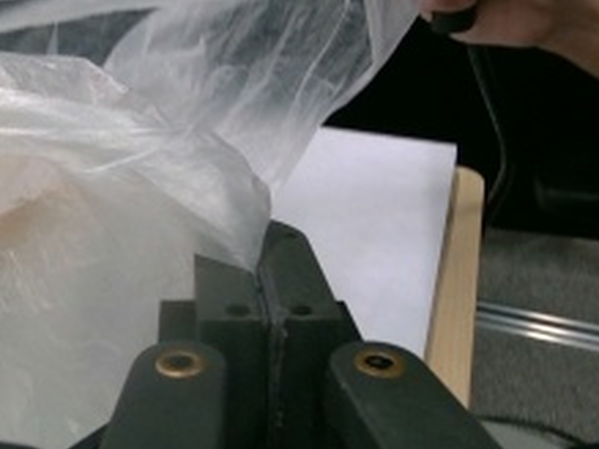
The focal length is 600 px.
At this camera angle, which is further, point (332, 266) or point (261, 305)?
point (332, 266)

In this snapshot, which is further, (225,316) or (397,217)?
(397,217)

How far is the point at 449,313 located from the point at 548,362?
98.6cm

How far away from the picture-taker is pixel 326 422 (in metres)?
0.079

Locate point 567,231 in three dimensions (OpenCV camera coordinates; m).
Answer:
(0.621, 0.017, 1.543)

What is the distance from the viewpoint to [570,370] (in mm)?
1274

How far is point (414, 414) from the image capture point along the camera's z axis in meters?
0.066

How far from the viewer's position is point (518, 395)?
120.9cm

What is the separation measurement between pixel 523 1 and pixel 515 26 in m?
0.015

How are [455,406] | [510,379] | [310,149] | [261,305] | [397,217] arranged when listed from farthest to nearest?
[510,379] → [310,149] → [397,217] → [261,305] → [455,406]

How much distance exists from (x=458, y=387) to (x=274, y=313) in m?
0.298

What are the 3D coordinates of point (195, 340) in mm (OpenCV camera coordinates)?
(-15, 17, 84)

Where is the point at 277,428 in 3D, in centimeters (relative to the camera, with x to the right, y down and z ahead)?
(-0.3, 2.8, 8.3)

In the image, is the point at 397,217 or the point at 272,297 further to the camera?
the point at 397,217

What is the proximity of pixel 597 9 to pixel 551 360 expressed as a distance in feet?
3.479

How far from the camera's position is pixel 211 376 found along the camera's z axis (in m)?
0.069

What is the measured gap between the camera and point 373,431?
2.48 inches

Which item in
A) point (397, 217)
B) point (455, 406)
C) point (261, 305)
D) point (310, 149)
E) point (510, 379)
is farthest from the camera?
point (510, 379)

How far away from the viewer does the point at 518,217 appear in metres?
1.549

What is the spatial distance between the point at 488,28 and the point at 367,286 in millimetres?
169

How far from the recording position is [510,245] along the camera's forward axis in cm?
162.3

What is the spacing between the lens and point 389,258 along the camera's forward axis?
429 mm

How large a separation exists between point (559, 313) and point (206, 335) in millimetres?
1451
